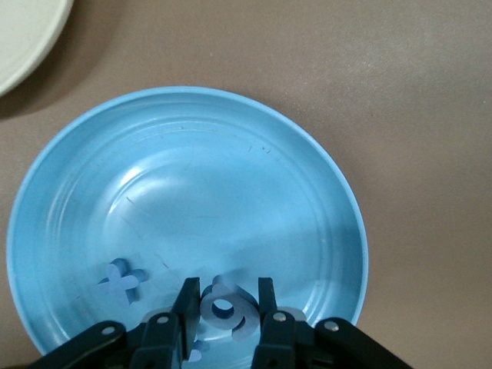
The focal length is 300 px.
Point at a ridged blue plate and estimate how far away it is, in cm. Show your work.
Location: (231, 177)
Edge pixels: (8, 230), (354, 197)
Size in pixels = √((354 − 8)² + (230 − 197)²) = 348 px
Actual size ≈ 19.1 cm
Depth = focal length × actual size ÷ size in pixels = 300 × 19.1 ÷ 348 = 16.5 cm
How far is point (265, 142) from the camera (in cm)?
16.7
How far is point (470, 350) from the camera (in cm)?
20.1
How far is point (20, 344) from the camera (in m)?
0.202
